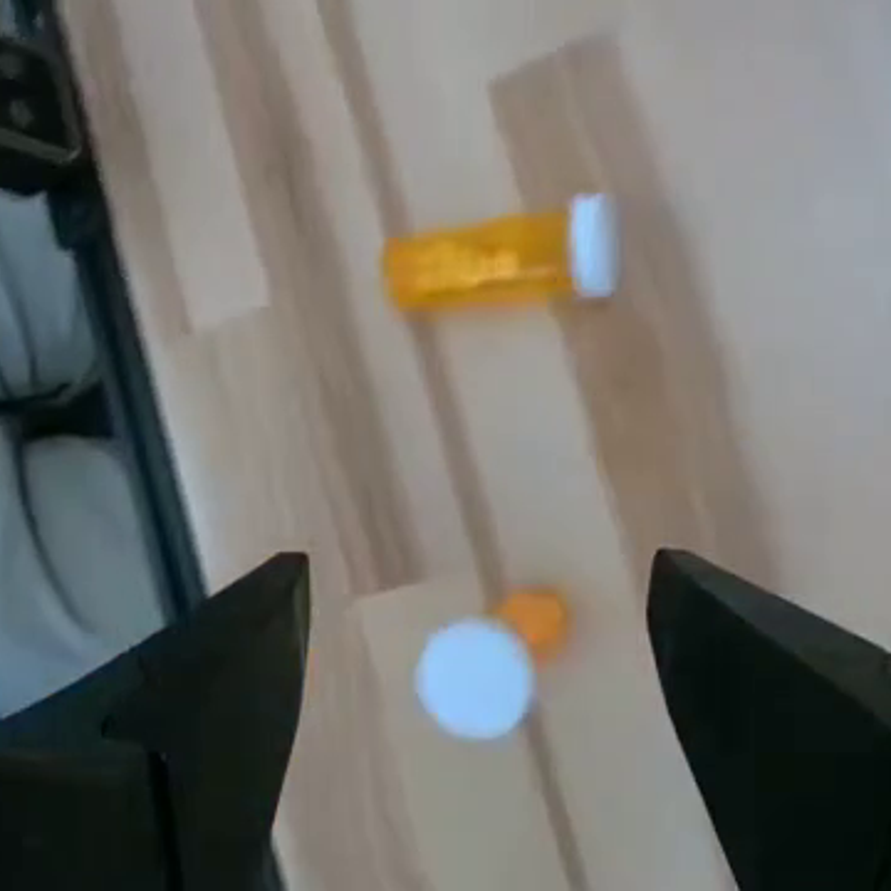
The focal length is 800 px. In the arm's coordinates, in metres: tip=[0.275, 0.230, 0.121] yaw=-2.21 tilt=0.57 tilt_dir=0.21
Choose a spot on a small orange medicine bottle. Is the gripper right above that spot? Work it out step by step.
Small orange medicine bottle: at (528, 258)
Going straight down, the gripper lands at: (643, 516)
Error right in the picture ≈ -0.027 m
Error up in the picture ≈ 0.071 m
Picture right, in the arm's axes = (cos(yaw), sin(yaw)) = (cos(-2.21), sin(-2.21)) = (-0.597, -0.803)
Picture up, in the arm's axes = (-sin(yaw), cos(yaw)) = (0.803, -0.597)
Move = error right · picture right + error up · picture up = -0.027 · (-0.597, -0.803) + 0.071 · (0.803, -0.597) = (0.073, -0.021) m
Target = tip + move = (0.275, 0.230) + (0.073, -0.021) = (0.348, 0.209) m
Distance to move = √(0.073² + (-0.021)²) = 0.076 m
Lined up (within 0.02 m)? 0.076 ≥ 0.02, so no
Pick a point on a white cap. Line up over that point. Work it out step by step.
White cap: at (473, 669)
Going straight down, the gripper lands at: (643, 516)
Error right in the picture ≈ -0.027 m
Error up in the picture ≈ -0.031 m
Picture right, in the arm's axes = (cos(yaw), sin(yaw)) = (cos(-2.21), sin(-2.21)) = (-0.597, -0.803)
Picture up, in the arm's axes = (-sin(yaw), cos(yaw)) = (0.803, -0.597)
Move = error right · picture right + error up · picture up = -0.027 · (-0.597, -0.803) + (-0.031) · (0.803, -0.597) = (-0.009, 0.040) m
Target = tip + move = (0.275, 0.230) + (-0.009, 0.040) = (0.266, 0.270) m
Distance to move = √((-0.009)² + 0.040²) = 0.041 m
Already lined up (within 0.02 m)? 0.041 ≥ 0.02, so no
